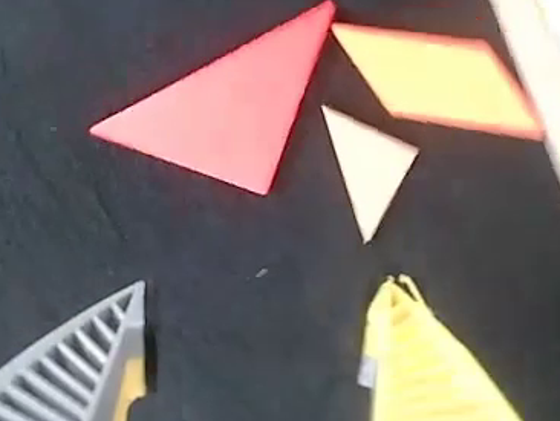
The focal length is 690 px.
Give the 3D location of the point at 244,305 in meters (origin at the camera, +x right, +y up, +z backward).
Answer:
(-0.013, -0.034, -0.251)

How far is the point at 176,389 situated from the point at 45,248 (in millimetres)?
72

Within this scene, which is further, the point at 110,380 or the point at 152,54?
the point at 152,54

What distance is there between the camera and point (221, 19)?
235 mm

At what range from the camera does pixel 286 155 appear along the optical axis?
9.48 inches

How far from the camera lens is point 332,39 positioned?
0.233 metres

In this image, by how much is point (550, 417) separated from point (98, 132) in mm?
182

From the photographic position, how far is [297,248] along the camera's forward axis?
246 mm

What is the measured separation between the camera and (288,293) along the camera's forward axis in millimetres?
249

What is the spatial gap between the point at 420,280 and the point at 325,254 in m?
0.032

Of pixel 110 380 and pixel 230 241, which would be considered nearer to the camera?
pixel 110 380

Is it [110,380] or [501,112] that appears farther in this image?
[501,112]

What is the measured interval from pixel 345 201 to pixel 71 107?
0.103m

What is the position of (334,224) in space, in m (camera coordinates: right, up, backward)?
(0.018, -0.005, -0.243)

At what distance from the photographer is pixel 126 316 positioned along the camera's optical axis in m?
0.116

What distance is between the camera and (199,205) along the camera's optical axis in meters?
0.246

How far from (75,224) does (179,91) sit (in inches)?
2.49

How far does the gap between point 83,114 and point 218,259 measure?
0.072 m

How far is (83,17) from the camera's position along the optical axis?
239 mm

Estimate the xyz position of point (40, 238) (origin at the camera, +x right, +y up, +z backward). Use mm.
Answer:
(-90, -11, -254)

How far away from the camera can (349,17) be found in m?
0.231
